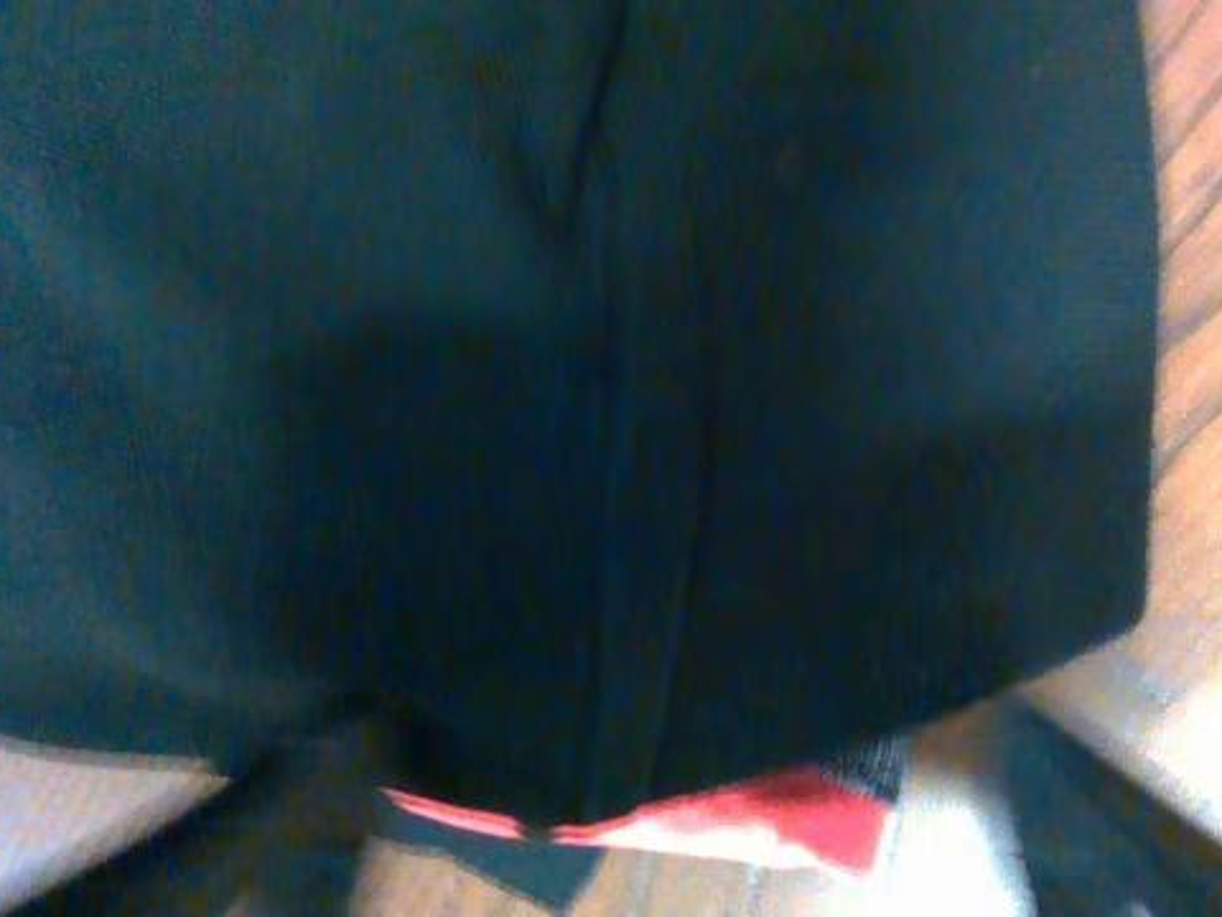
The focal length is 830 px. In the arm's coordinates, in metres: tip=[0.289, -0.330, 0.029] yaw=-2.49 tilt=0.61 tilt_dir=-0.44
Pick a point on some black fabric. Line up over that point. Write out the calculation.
Black fabric: pixel (724, 416)
Going straight down, the gripper lands at: (712, 738)
Error right in the image ~ 0.003 m
Error up in the image ~ 0.040 m
Image right, in the arm's axes = (cos(yaw), sin(yaw)) = (cos(-2.49), sin(-2.49)) = (-0.795, -0.606)
Image up, in the arm's axes = (-sin(yaw), cos(yaw)) = (0.606, -0.795)
Move = error right * image right + error up * image up = 0.003 * (-0.795, -0.606) + 0.040 * (0.606, -0.795) = (0.022, -0.034) m
Goal = tip + move = (0.289, -0.330) + (0.022, -0.034) = (0.311, -0.364) m
Length of the move = sqrt(0.022**2 + (-0.034)**2) = 0.040 m
Lined up before moving (within 0.02 m)? 0.040 >= 0.02, so no
